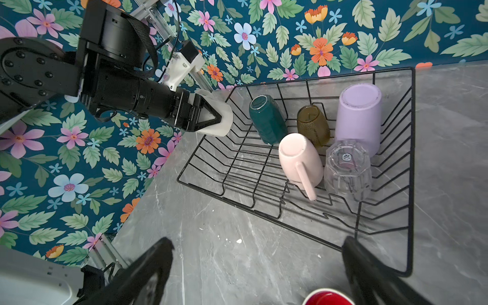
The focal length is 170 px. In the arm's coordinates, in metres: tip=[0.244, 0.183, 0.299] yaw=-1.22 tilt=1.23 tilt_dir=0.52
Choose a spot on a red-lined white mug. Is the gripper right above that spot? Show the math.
Red-lined white mug: pixel (329, 294)
Going straight down, the gripper lands at: (329, 286)
Gap right in the picture ≈ 0.005 m
Gap up in the picture ≈ -0.012 m
Picture right, in the arm's axes = (cos(yaw), sin(yaw)) = (cos(-1.22), sin(-1.22)) = (0.344, -0.939)
Picture up, in the arm's axes = (-sin(yaw), cos(yaw)) = (0.939, 0.344)
Move = gap right × picture right + gap up × picture up = 0.005 × (0.344, -0.939) + (-0.012) × (0.939, 0.344) = (-0.010, -0.009) m
Goal = tip + move = (0.244, 0.183) + (-0.010, -0.009) = (0.234, 0.174) m
Distance to move = √((-0.010)² + (-0.009)²) = 0.013 m
Lined up (within 0.02 m)? 0.013 < 0.02, so yes
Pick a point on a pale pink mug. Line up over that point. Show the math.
Pale pink mug: pixel (300, 161)
Going straight down, the gripper lands at: (329, 286)
Gap right in the picture ≈ 0.014 m (measured in the arm's xy plane; from this camera angle, the point appears left of the landing spot)
Gap up in the picture ≈ 0.159 m
Picture right, in the arm's axes = (cos(yaw), sin(yaw)) = (cos(-1.22), sin(-1.22)) = (0.344, -0.939)
Picture up, in the arm's axes = (-sin(yaw), cos(yaw)) = (0.939, 0.344)
Move = gap right × picture right + gap up × picture up = 0.014 × (0.344, -0.939) + 0.159 × (0.939, 0.344) = (0.154, 0.042) m
Goal = tip + move = (0.244, 0.183) + (0.154, 0.042) = (0.398, 0.225) m
Distance to move = √(0.154² + 0.042²) = 0.160 m
Already lined up (within 0.02 m)? 0.160 ≥ 0.02, so no
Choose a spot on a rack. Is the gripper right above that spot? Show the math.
Rack: pixel (232, 169)
Going straight down, the gripper lands at: (329, 286)
Gap right in the picture ≈ -0.204 m
Gap up in the picture ≈ 0.277 m
Picture right, in the arm's axes = (cos(yaw), sin(yaw)) = (cos(-1.22), sin(-1.22)) = (0.344, -0.939)
Picture up, in the arm's axes = (-sin(yaw), cos(yaw)) = (0.939, 0.344)
Move = gap right × picture right + gap up × picture up = -0.204 × (0.344, -0.939) + 0.277 × (0.939, 0.344) = (0.190, 0.287) m
Goal = tip + move = (0.244, 0.183) + (0.190, 0.287) = (0.434, 0.470) m
Distance to move = √(0.190² + 0.287²) = 0.344 m
Lined up (within 0.02 m)? 0.344 ≥ 0.02, so no
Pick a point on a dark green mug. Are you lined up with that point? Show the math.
Dark green mug: pixel (265, 113)
Going straight down, the gripper lands at: (329, 286)
Gap right in the picture ≈ -0.041 m
Gap up in the picture ≈ 0.304 m
Picture right, in the arm's axes = (cos(yaw), sin(yaw)) = (cos(-1.22), sin(-1.22)) = (0.344, -0.939)
Picture up, in the arm's axes = (-sin(yaw), cos(yaw)) = (0.939, 0.344)
Move = gap right × picture right + gap up × picture up = -0.041 × (0.344, -0.939) + 0.304 × (0.939, 0.344) = (0.271, 0.143) m
Goal = tip + move = (0.244, 0.183) + (0.271, 0.143) = (0.515, 0.326) m
Distance to move = √(0.271² + 0.143²) = 0.306 m
Lined up (within 0.02 m)? 0.306 ≥ 0.02, so no
